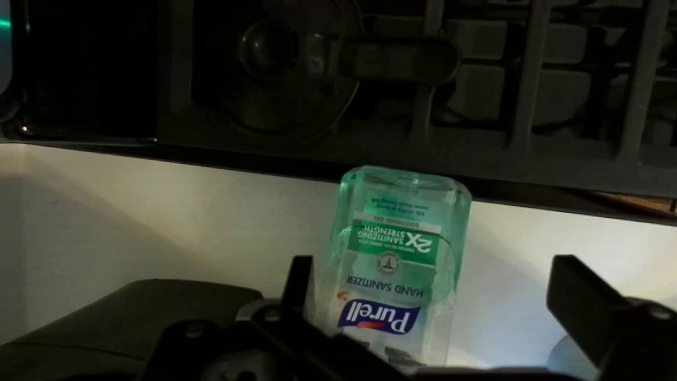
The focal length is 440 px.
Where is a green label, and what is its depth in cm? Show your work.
Location: (376, 238)
Edges: (351, 234), (436, 251)
Span in the image = √((436 − 351)² + (251 − 234)²) = 87 px
True span ≈ 4.5 cm
Distance from the camera = focal length × true span / span in the image = 440 × 4.5 / 87 = 22.8 cm
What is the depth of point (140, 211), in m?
0.31
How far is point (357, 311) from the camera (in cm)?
22.0
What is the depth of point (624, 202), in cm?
24.5
